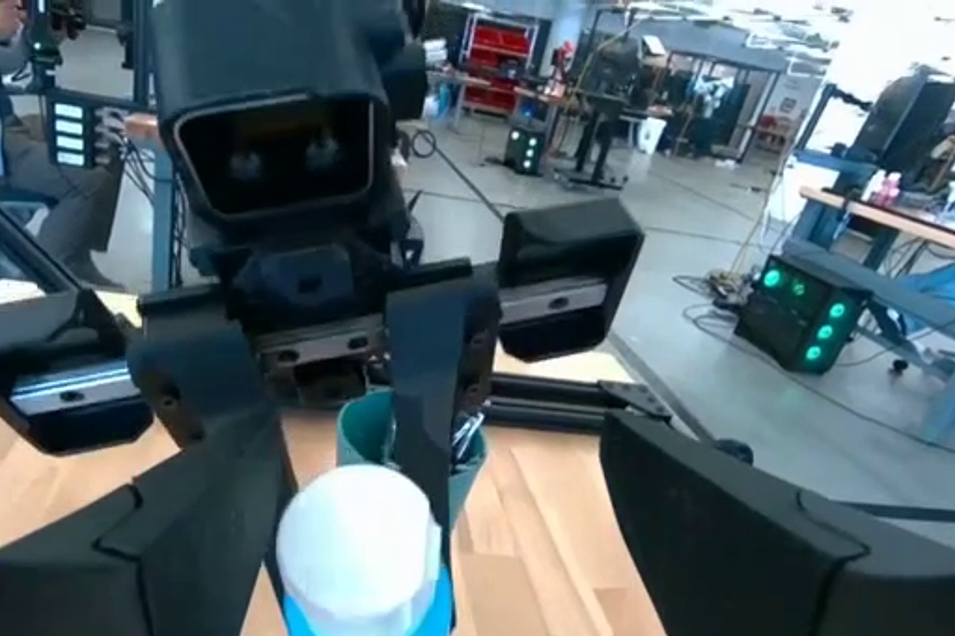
the cap seen at (353, 543) lateral side vs the fingertips: Left.
hand-cam up/down offset from the tool axis to the cap seen at (353, 543): Down: 1.1 cm.
